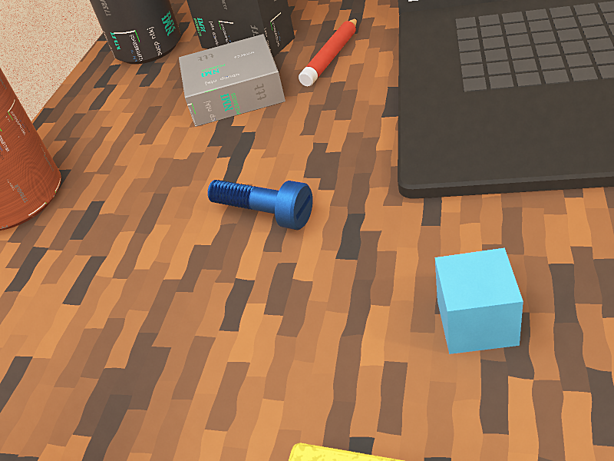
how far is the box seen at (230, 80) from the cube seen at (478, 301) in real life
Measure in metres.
0.29m
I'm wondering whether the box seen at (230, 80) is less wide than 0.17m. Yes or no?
Yes
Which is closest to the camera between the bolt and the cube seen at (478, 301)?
The cube
